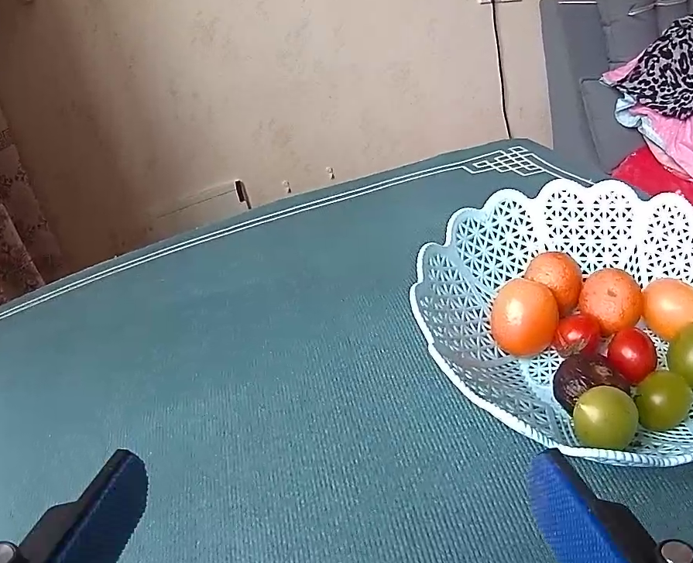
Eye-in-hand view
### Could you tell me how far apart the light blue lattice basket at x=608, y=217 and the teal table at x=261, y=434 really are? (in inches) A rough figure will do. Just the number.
10

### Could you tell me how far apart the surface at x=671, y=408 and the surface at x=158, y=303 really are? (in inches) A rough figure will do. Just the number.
15

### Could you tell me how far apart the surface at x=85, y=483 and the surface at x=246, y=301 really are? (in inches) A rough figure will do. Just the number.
7

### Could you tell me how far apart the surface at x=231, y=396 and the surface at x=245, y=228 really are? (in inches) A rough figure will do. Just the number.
9

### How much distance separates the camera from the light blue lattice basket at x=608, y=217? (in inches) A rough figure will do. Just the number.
11

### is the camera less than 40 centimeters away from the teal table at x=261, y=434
Yes

